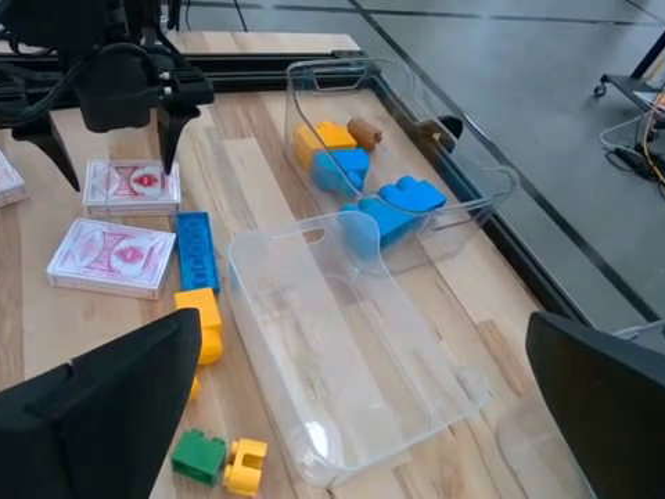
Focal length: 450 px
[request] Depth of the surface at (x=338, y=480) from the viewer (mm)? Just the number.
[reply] 330
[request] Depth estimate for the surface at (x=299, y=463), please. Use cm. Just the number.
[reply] 32.4
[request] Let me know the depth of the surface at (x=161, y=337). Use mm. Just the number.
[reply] 87
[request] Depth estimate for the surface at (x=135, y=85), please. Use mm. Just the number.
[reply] 333
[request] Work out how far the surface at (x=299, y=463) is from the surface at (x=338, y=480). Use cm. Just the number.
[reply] 3.2
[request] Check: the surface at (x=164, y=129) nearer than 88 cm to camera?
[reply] Yes.
